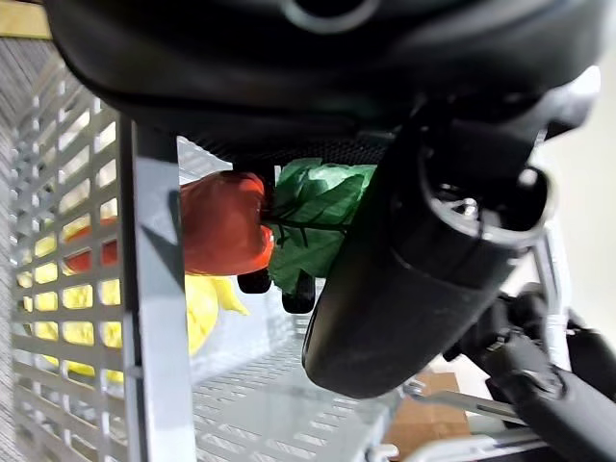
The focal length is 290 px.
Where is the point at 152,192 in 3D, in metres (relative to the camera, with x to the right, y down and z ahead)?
(-0.058, -0.018, 0.099)

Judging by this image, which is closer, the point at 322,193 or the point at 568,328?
the point at 322,193

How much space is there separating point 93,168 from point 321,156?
11.6cm

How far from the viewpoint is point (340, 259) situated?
0.073m

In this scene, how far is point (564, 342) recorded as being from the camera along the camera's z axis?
19.0 centimetres

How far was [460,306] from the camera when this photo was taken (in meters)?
0.061

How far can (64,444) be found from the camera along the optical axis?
144 mm

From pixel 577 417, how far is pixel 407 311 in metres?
0.169

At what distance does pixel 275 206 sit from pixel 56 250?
0.141 meters

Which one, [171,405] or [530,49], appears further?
[171,405]

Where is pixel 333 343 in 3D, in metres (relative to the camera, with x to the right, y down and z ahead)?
(0.003, 0.027, 0.080)

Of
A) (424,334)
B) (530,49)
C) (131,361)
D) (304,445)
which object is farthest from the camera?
(304,445)

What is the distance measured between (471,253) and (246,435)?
0.721 ft

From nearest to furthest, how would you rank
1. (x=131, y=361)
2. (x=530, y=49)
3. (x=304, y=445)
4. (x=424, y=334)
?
(x=530, y=49)
(x=424, y=334)
(x=131, y=361)
(x=304, y=445)

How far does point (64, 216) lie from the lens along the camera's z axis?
0.152 meters

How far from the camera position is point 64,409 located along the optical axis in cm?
14.5

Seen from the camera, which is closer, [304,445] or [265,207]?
[265,207]

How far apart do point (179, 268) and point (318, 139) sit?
0.070 meters

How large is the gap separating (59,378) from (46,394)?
0.140 ft

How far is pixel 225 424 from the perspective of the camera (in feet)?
0.729

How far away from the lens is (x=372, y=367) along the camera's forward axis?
8.1 centimetres

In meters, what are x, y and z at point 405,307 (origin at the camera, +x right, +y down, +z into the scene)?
(0.018, 0.014, 0.064)

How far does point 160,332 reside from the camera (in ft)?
0.322
